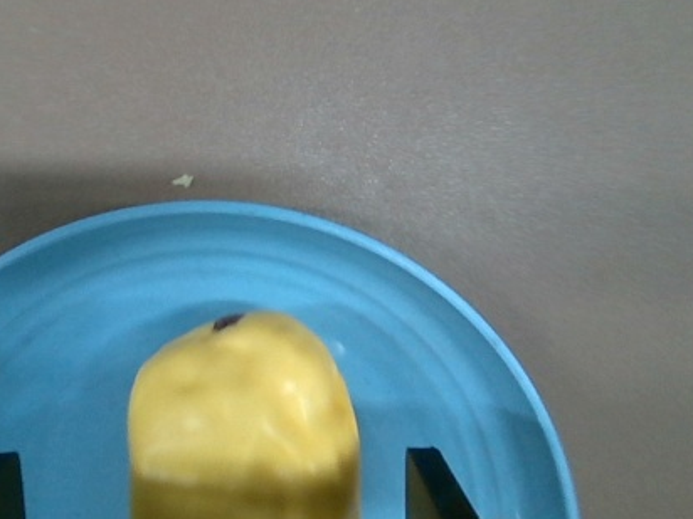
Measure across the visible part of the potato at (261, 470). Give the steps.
Real size ≈ 5.6 cm
Endpoints: (130, 473), (361, 469)
Size in pixels = sqrt((361 - 130)^2 + (473 - 469)^2) = 231 px
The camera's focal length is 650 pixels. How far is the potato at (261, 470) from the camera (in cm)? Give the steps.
Distance = focal length * real size / size in pixels = 650 * 5.6 / 231 = 15.8 cm
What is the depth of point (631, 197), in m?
0.190
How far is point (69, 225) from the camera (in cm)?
16.8
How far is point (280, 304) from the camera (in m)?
0.181
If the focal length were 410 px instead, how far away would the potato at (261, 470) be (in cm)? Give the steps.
Distance = focal length * real size / size in pixels = 410 * 5.6 / 231 = 9.9 cm
